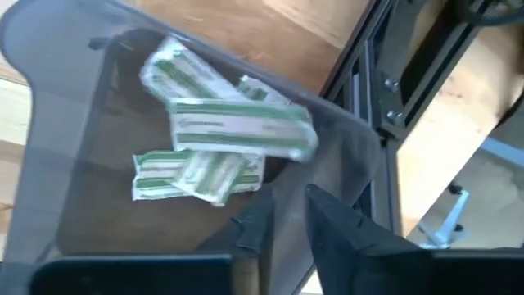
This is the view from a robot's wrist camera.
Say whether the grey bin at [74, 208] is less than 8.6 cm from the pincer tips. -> No
